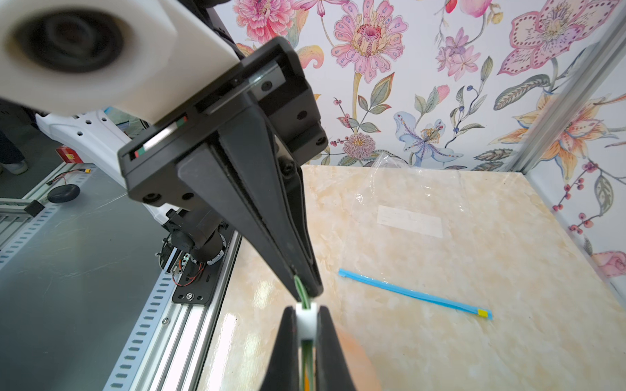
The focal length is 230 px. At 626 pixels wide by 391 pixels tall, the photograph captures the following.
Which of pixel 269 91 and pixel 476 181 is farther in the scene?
pixel 476 181

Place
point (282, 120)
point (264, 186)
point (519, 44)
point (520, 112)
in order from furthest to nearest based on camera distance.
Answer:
1. point (520, 112)
2. point (519, 44)
3. point (282, 120)
4. point (264, 186)

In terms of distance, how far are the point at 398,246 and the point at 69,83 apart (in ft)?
1.672

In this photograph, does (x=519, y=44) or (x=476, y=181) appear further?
(x=476, y=181)

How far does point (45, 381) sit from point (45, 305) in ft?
0.441

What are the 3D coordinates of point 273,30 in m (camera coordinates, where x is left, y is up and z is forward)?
(0.083, 0.329, 0.489)

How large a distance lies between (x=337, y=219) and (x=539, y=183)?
54.1 centimetres

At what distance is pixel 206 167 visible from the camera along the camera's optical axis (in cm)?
9.7

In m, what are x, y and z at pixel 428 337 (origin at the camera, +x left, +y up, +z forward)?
(-0.187, -0.215, 0.382)

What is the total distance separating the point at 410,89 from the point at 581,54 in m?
0.321

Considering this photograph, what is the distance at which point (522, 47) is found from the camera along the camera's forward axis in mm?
460

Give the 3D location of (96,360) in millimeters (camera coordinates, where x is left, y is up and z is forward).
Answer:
(346, -247, 378)

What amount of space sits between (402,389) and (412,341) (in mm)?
64

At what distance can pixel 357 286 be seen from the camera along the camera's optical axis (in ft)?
1.435

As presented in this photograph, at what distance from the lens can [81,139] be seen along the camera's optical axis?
312mm

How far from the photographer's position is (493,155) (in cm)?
64.1

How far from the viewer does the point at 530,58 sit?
1.547 ft

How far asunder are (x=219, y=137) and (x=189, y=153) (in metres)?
0.015

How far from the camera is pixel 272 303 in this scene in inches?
16.69

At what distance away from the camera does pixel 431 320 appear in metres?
0.398

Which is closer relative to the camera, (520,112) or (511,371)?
(511,371)

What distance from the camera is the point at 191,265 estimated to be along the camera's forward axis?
0.463 m

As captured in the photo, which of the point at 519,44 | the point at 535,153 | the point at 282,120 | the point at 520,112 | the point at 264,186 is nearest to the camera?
the point at 264,186
